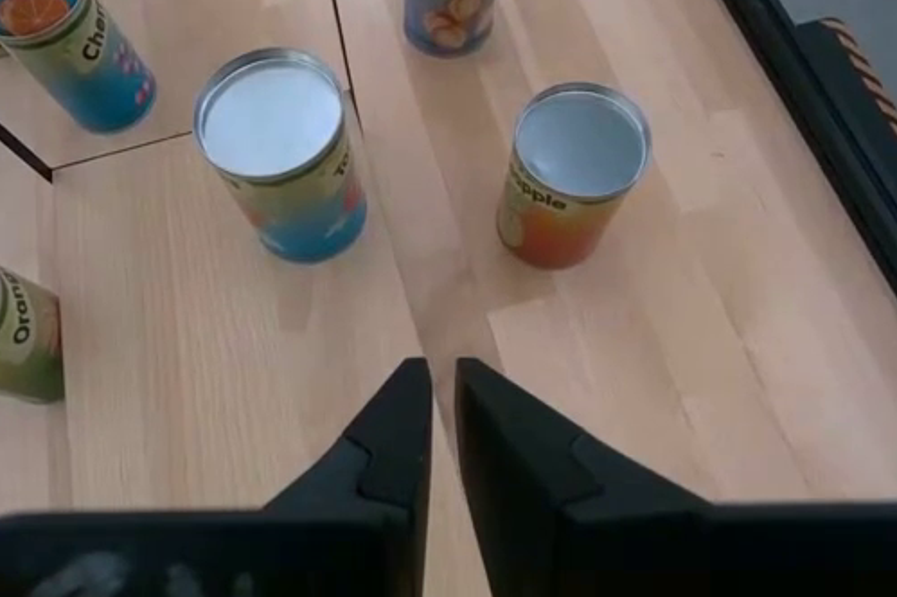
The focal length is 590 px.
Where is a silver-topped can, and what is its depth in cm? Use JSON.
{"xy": [272, 135], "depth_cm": 25.3}
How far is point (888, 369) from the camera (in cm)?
33.9
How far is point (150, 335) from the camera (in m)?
0.328
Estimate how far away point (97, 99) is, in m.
0.397
